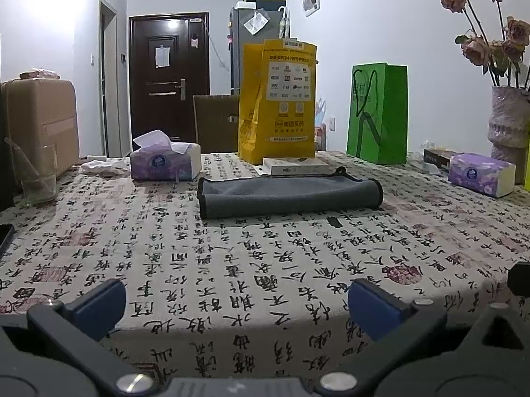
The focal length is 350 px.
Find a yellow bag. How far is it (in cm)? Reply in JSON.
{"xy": [277, 92], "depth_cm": 80.1}
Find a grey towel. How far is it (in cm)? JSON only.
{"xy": [243, 197], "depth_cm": 50.9}
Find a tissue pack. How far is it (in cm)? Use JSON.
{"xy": [490, 176], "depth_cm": 57.5}
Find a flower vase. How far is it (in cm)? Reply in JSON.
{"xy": [508, 132], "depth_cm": 65.1}
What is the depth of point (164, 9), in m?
4.521
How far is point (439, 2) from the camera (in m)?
0.999
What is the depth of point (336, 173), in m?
0.718
